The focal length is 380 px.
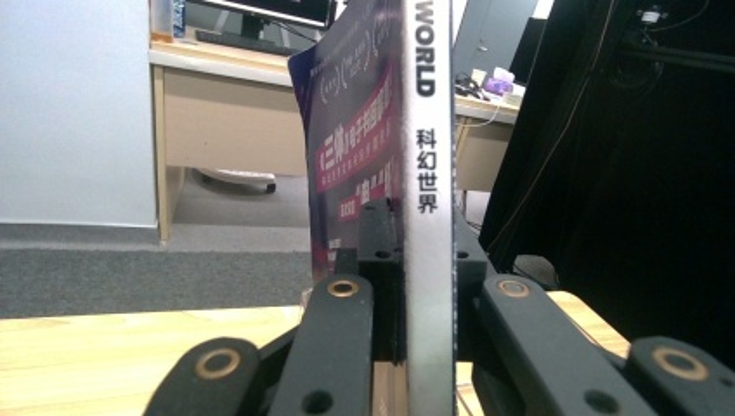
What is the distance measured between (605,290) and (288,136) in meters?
1.376

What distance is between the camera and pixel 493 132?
1.712 m

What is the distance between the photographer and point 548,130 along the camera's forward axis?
4.807 ft

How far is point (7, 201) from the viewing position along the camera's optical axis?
4.102ft

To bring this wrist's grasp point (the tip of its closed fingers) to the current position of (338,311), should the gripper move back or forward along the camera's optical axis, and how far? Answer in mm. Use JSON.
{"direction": "back", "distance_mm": 47}

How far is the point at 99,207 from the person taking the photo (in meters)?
1.346

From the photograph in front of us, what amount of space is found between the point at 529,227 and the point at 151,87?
5.018ft

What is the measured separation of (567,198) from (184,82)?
5.051 feet

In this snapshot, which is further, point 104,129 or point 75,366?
point 104,129

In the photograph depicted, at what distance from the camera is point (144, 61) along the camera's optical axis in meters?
1.164

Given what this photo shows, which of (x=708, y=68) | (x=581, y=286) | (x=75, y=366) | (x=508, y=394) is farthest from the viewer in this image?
(x=581, y=286)

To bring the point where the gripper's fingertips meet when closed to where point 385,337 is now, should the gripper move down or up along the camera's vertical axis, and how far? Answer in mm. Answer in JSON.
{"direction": "down", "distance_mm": 20}

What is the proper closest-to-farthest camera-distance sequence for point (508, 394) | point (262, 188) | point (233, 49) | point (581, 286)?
point (508, 394) < point (233, 49) < point (581, 286) < point (262, 188)

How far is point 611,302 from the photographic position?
144.4cm

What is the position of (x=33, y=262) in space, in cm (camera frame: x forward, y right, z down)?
(124.6, -111.5, 18.1)

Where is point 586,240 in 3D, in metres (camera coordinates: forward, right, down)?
(1.548, 0.906, 0.131)

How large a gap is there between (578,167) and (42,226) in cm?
201.3

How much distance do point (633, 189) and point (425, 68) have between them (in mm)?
1625

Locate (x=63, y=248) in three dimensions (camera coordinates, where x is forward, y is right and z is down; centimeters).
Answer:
(133.3, -108.8, 14.4)

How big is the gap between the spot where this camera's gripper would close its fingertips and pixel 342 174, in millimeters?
60

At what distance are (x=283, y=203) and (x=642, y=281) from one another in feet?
5.199

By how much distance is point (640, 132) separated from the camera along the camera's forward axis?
1.345m

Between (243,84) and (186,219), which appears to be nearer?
(243,84)

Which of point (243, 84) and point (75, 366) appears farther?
point (243, 84)

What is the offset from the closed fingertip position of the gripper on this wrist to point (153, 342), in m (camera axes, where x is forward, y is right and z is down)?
(0.272, -0.231, 0.131)

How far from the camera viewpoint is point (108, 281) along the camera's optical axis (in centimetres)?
124.7

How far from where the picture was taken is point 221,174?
1.872 m
